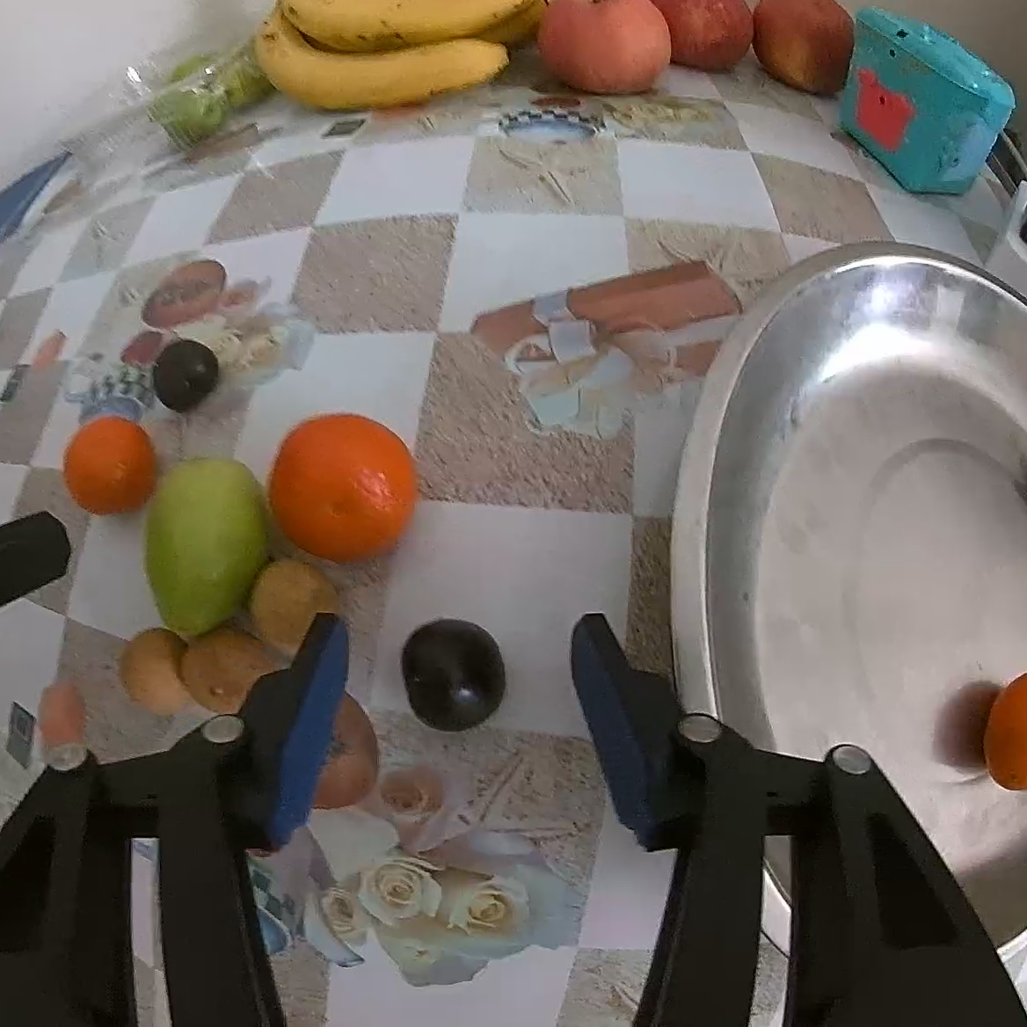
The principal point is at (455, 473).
Give three numbers, x, y, z, in cm: the position of the green mango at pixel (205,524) relative to the camera, with axes x right, y down, z forward.
(-6.5, 0.9, 13.0)

